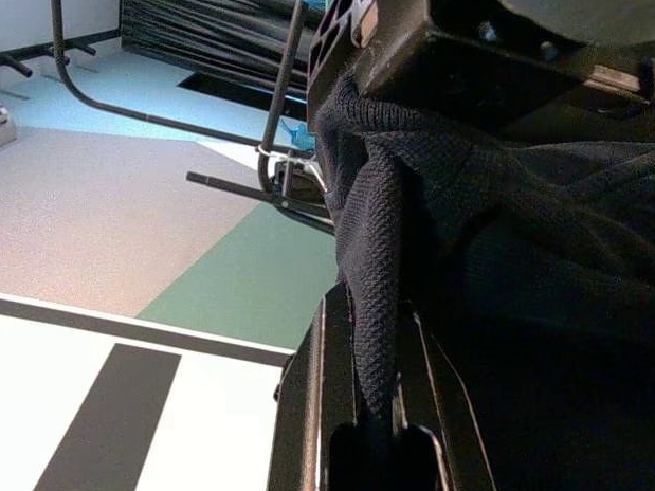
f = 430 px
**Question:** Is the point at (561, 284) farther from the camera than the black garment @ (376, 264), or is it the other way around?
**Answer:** The point at (561, 284).

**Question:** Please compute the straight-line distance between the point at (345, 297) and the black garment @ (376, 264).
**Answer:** 1.4 cm.

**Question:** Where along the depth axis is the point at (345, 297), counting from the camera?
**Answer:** 8.4 cm.

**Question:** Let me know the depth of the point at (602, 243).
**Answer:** 9.6 cm.

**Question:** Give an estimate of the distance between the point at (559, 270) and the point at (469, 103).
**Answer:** 4.1 cm.

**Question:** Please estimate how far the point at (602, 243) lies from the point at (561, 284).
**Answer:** 1.4 cm.

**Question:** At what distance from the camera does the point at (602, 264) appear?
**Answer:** 9.5 cm.

